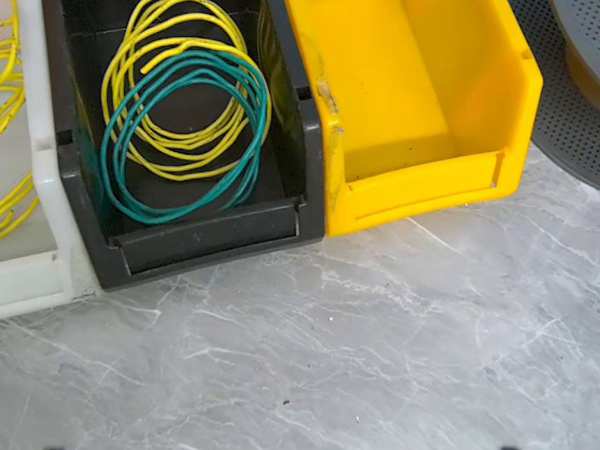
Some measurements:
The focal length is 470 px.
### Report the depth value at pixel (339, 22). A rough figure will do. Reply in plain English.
Pixel (339, 22) lies at roughly 33 cm from the camera.

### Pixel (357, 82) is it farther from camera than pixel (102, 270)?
Yes

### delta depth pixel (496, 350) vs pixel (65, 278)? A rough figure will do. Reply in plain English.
Behind pixel (65, 278), at a greater camera distance, sits pixel (496, 350), by 6 cm.

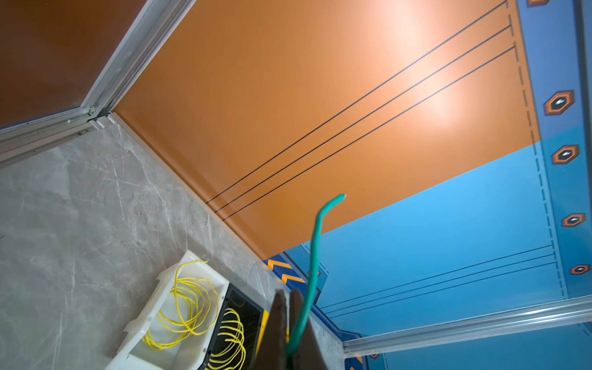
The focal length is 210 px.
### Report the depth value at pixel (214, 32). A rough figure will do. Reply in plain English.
Pixel (214, 32) lies at roughly 41 cm from the camera.

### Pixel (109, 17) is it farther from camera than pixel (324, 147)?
No

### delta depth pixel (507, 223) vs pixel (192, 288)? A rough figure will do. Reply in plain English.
Behind pixel (192, 288), at a greater camera distance, sits pixel (507, 223), by 11 cm.

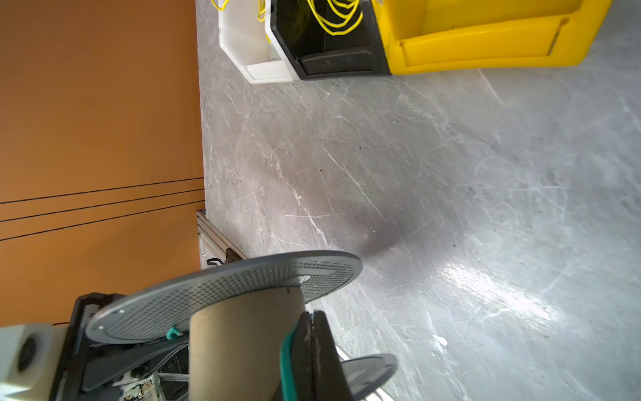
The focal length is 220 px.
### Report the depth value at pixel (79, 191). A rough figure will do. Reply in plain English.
Pixel (79, 191) lies at roughly 52 cm from the camera.

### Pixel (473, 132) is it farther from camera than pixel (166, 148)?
No

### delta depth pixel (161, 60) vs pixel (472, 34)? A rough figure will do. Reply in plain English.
Behind pixel (472, 34), at a greater camera distance, sits pixel (161, 60), by 40 cm.

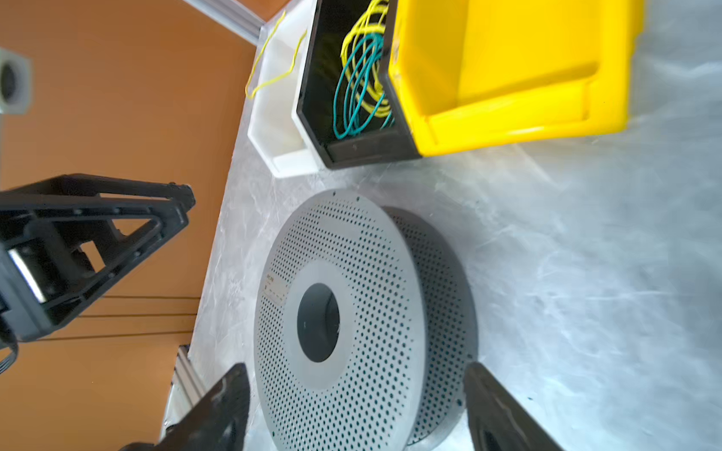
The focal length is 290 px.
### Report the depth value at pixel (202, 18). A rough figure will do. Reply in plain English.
Pixel (202, 18) lies at roughly 62 cm from the camera.

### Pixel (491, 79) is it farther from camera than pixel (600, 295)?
Yes

